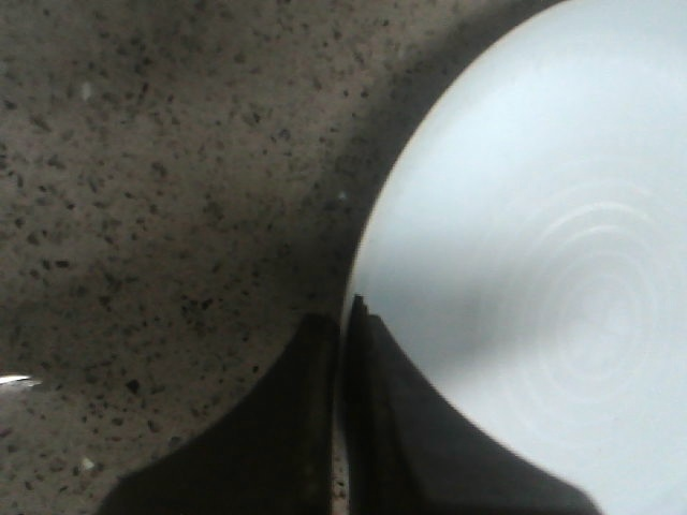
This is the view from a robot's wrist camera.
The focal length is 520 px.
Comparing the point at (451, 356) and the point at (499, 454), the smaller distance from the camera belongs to the point at (499, 454).
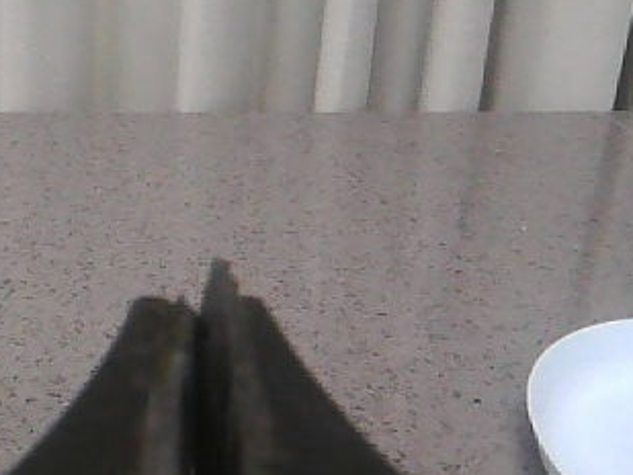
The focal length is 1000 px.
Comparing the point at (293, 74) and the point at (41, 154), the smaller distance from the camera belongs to the point at (41, 154).
